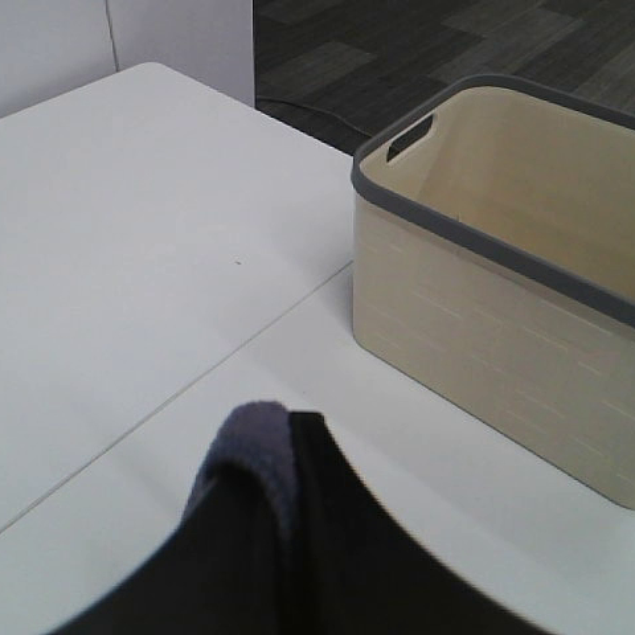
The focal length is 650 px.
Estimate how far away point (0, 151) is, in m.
0.946
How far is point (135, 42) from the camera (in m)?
1.187
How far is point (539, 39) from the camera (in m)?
2.828
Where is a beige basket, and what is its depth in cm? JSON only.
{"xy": [529, 217], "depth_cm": 70.9}
